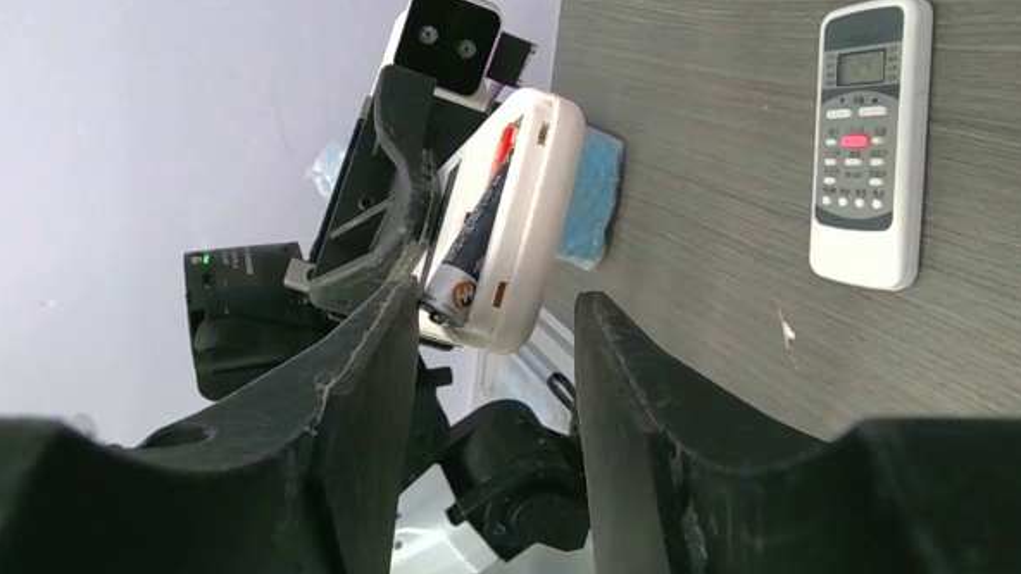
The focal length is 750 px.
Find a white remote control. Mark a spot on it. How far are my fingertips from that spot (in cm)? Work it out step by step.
Where the fingertips would meet: at (494, 304), depth ~ 14.9 cm
White remote control: at (873, 69), depth ~ 34.2 cm
Forward = object depth - fingertip depth = 34.2 - 14.9 = 19.3 cm
Right of the fingertips ~ 17.1 cm
Down from the fingertips ~ -8.6 cm
Total distance = sqrt(forward**2 + right**2 + down**2) = sqrt(19.3**2 + 17.1**2 + (-8.6)**2) = 27.2 cm
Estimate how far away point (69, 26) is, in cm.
57.7
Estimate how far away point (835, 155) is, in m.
0.36
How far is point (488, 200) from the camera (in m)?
0.15
